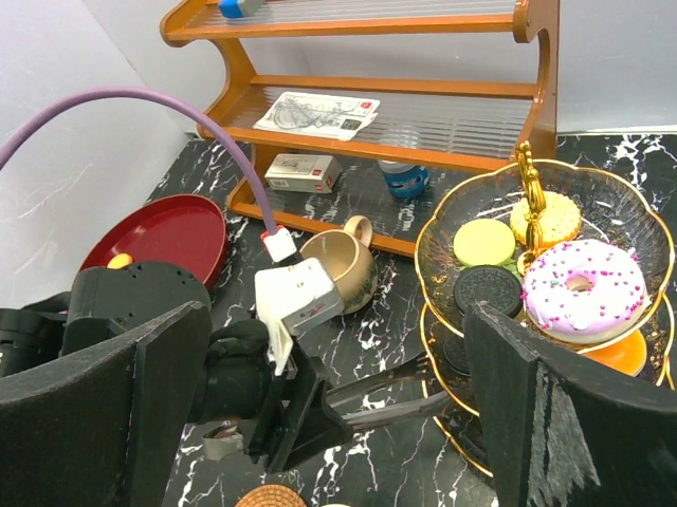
[INFO] the surface at x=49, y=425 camera range: 73 mm
[INFO] Euclidean the surface at x=563, y=482–the surface at x=434, y=283: 243 mm
[INFO] Euclidean distance the surface at x=354, y=402 to the surface at x=49, y=425: 493 mm
[INFO] deeper of the surface at x=497, y=286 and the surface at x=32, y=160: the surface at x=32, y=160
[INFO] far object the surface at x=434, y=283 vs the surface at x=354, y=402: the surface at x=354, y=402
[INFO] range to the surface at x=493, y=183: 347 mm
